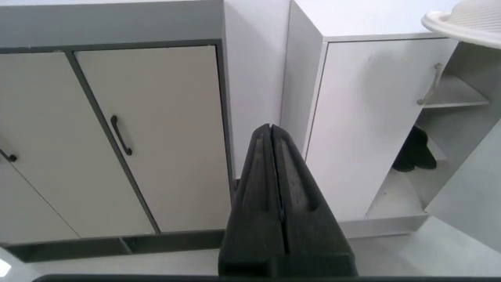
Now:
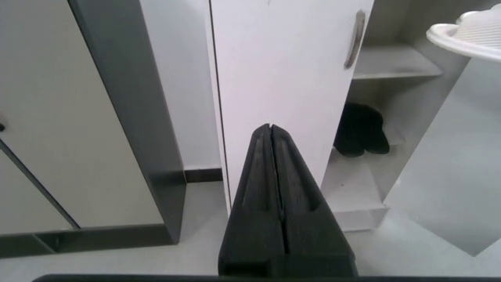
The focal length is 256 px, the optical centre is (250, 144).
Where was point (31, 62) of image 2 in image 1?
[172, 103]
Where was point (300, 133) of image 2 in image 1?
[369, 154]
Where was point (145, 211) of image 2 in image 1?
[218, 217]
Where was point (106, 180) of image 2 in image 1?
[197, 193]
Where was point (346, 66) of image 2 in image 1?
[419, 103]
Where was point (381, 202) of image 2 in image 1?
[422, 210]
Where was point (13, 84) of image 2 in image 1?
[151, 120]
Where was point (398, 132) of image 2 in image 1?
[441, 149]
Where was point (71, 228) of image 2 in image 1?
[153, 232]
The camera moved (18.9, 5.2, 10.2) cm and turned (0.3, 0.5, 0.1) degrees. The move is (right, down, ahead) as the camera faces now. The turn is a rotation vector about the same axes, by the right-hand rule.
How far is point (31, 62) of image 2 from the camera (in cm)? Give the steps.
Match in image 1: (172, 103)
Lens distortion: small
With the camera's turn undone = (172, 103) rotated by (-0.3, -0.5, -0.1) degrees = (170, 104)
Parallax in x = 170 - 31 = 139 px
Pixels from centre = 170 - 250 = -80 px
Depth = (focal length × move right - pixels from centre × move ahead) / parallax = (256 × 18.9 - (-80) × 10.2) / 139 = (4838.4 - (-816)) / 139 = 5654.4 / 139 = 40.7 cm
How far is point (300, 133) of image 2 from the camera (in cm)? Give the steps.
Match in image 1: (369, 154)
Lens distortion: small
With the camera's turn undone = (369, 154) rotated by (-0.3, -0.5, -0.1) degrees = (366, 155)
Parallax in x = 366 - 300 = 66 px
Pixels from centre = 366 - 250 = 116 px
Depth = (focal length × move right - pixels from centre × move ahead) / parallax = (256 × 18.9 - 116 × 10.2) / 66 = (4838.4 - 1183.2) / 66 = 3655.2 / 66 = 55.4 cm
